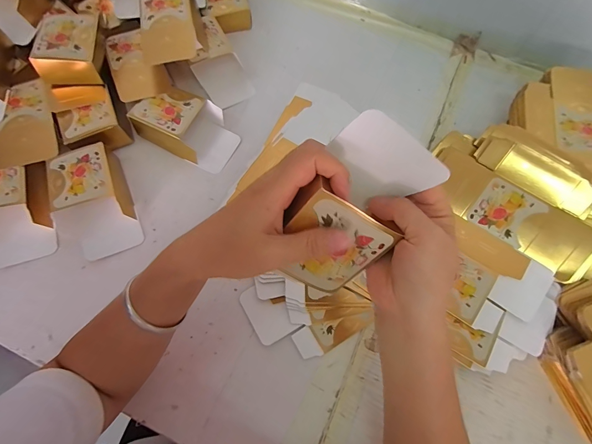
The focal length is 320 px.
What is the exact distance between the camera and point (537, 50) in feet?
1.658

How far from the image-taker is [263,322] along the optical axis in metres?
0.374

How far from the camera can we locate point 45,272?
1.290ft

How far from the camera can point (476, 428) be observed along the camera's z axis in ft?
1.124

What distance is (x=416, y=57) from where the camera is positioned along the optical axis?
1.752 feet

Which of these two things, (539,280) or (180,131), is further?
(180,131)

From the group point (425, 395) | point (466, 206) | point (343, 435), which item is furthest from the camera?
point (466, 206)

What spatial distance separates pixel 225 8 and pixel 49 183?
372mm

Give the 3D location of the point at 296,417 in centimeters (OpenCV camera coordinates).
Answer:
(0.0, 21.0, 34.2)

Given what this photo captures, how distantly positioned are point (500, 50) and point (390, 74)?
7.56 inches

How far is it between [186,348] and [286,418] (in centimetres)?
13.5

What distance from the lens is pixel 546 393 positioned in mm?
353

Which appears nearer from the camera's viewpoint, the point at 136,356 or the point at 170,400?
the point at 136,356

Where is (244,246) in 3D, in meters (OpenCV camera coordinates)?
(-0.033, 0.016, 0.201)

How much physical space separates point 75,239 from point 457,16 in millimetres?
659

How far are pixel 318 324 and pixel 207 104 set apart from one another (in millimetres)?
325

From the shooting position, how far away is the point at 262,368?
0.358 m

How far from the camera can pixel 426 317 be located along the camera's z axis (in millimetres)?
208

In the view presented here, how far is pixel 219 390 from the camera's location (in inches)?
13.82

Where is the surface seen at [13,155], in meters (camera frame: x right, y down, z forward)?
(-0.364, -0.085, 0.409)

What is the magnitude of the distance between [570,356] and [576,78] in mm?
365

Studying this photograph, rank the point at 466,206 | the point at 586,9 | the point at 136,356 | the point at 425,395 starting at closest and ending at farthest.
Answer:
the point at 425,395 → the point at 136,356 → the point at 466,206 → the point at 586,9

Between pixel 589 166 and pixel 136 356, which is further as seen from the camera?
pixel 589 166
